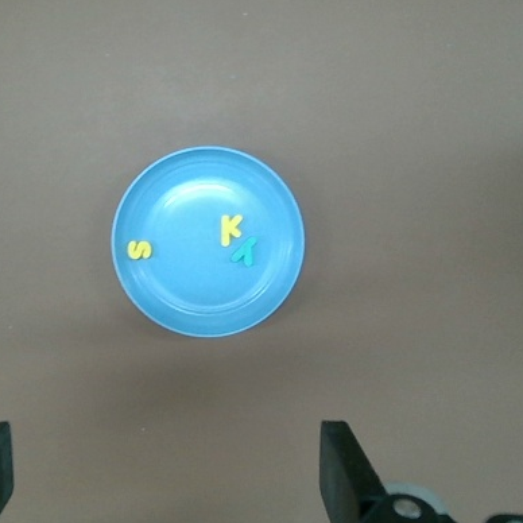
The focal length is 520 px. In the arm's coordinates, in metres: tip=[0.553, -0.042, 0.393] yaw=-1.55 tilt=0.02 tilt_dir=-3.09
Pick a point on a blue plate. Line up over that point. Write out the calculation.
Blue plate: pixel (206, 270)
Going straight down, the gripper lands at: (191, 252)
Offset right in the picture ≈ 0.017 m
Offset up in the picture ≈ -0.019 m
Picture right, in the arm's axes = (cos(yaw), sin(yaw)) = (cos(-1.55), sin(-1.55)) = (0.021, -1.000)
Picture up, in the arm's axes = (-sin(yaw), cos(yaw)) = (1.000, 0.021)
Move = offset right × picture right + offset up × picture up = 0.017 × (0.021, -1.000) + (-0.019) × (1.000, 0.021) = (-0.019, -0.017) m
Goal = tip + move = (0.553, -0.042) + (-0.019, -0.017) = (0.534, -0.059) m
Distance to move = √((-0.019)² + (-0.017)²) = 0.025 m
Lined up already (within 0.02 m)? 0.025 ≥ 0.02, so no
